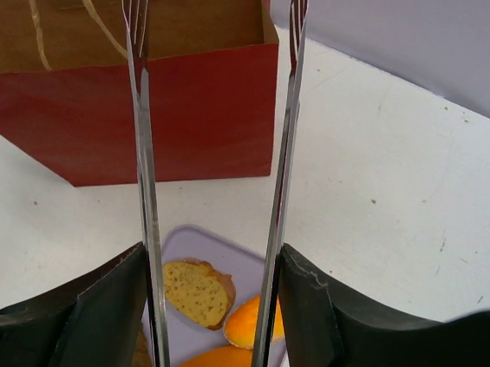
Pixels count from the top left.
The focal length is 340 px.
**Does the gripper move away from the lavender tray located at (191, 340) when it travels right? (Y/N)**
Y.

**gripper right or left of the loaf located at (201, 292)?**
right

